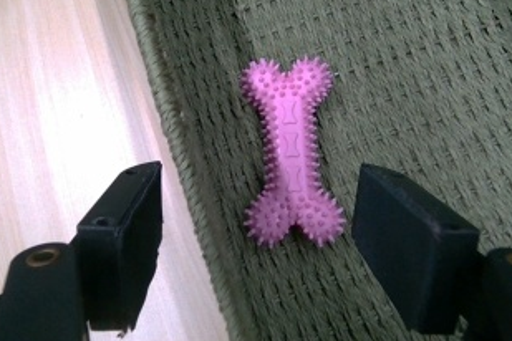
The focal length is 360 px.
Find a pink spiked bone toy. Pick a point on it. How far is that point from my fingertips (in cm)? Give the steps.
Where the fingertips would meet: pixel (251, 181), depth ≈ 11.2 cm
Pink spiked bone toy: pixel (285, 95), depth ≈ 22.2 cm
Forward = object depth − fingertip depth = 22.2 − 11.2 = 11.0 cm
Right of the fingertips ≈ 3.0 cm
Down from the fingertips ≈ -4.7 cm
Total distance = √(forward² + right² + down²) = √(11.0² + 3.0² + (-4.7)²) = 12.3 cm
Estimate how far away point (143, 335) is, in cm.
23.5
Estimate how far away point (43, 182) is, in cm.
26.2
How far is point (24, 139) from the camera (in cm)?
27.1
